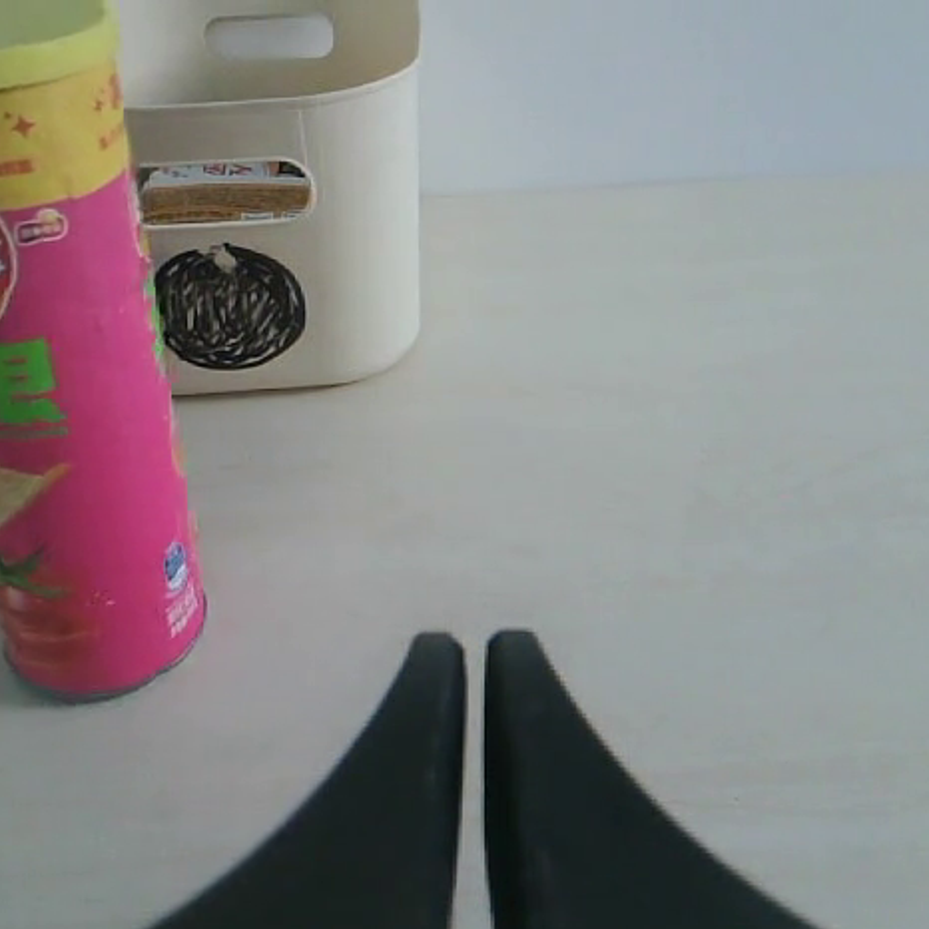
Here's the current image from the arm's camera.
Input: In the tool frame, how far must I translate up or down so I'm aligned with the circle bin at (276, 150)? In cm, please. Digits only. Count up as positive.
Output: 4.2
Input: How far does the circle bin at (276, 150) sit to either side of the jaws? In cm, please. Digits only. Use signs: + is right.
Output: -7.9
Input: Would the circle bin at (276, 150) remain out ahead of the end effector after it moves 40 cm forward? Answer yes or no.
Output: no
